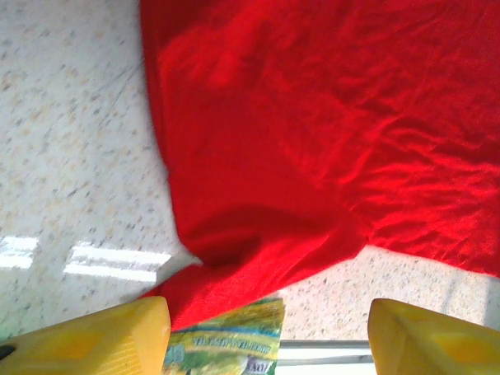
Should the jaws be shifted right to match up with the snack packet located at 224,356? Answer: No.
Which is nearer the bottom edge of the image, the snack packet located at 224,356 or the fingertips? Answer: The snack packet located at 224,356.
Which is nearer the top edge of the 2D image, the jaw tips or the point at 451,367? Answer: The jaw tips.
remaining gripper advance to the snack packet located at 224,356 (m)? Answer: Approximately 0.097 m.
